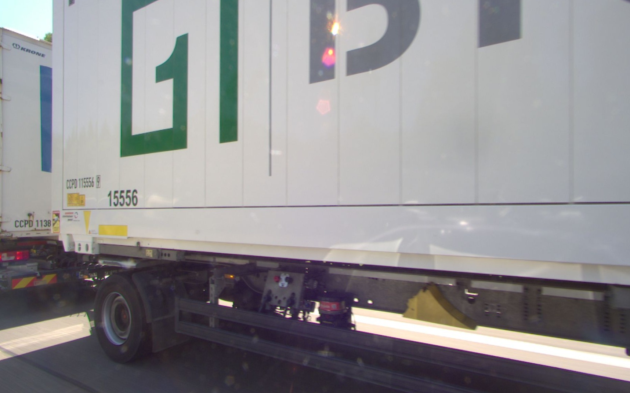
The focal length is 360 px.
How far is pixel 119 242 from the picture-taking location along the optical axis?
348cm

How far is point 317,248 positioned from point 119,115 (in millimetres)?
2514

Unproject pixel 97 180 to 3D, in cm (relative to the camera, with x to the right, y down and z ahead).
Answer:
(-224, -16, 369)

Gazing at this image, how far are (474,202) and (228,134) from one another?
1.79m

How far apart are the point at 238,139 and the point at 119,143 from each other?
1567mm

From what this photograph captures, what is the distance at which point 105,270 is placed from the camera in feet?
17.6

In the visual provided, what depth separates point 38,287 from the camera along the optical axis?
15.5 feet

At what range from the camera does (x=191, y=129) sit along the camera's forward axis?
3.01 meters

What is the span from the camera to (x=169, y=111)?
10.3ft

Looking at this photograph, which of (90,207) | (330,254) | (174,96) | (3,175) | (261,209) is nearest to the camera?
(330,254)

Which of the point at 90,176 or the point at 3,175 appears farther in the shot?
the point at 3,175

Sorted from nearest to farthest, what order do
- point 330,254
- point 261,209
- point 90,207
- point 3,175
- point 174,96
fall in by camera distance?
point 330,254 < point 261,209 < point 174,96 < point 90,207 < point 3,175

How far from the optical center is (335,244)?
2.30m

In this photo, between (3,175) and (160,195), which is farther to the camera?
(3,175)

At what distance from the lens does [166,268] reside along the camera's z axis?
10.5ft

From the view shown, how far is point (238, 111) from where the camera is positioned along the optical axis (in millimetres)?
2727

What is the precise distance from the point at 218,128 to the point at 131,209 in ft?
4.27

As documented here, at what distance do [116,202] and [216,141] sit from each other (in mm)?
1435

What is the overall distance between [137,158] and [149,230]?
680mm

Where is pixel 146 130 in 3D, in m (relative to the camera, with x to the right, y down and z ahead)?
(-1.56, -0.59, 3.33)

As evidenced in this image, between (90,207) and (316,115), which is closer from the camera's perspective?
(316,115)

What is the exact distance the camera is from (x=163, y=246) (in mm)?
3230

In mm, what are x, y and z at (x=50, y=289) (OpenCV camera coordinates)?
(-3617, 1223, 4822)
